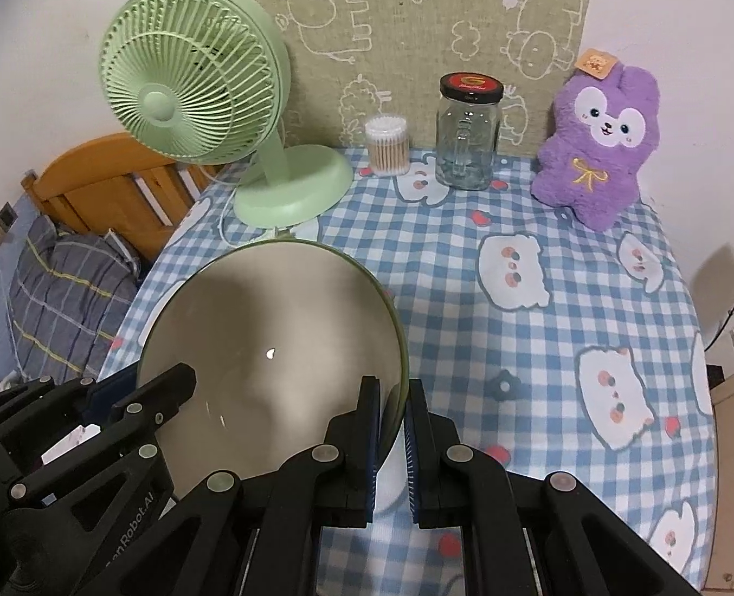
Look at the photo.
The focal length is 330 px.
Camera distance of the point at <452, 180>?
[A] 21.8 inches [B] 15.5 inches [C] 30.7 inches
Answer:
[B] 15.5 inches
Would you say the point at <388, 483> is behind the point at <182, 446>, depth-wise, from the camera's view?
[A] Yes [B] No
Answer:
[A] Yes
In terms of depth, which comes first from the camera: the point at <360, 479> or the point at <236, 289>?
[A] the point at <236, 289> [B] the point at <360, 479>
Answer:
[B] the point at <360, 479>
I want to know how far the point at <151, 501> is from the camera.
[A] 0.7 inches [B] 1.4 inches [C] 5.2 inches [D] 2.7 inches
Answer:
[D] 2.7 inches
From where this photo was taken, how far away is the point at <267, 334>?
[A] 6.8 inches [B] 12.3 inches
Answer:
[A] 6.8 inches
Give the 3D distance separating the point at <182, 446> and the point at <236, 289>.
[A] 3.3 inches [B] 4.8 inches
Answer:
[A] 3.3 inches
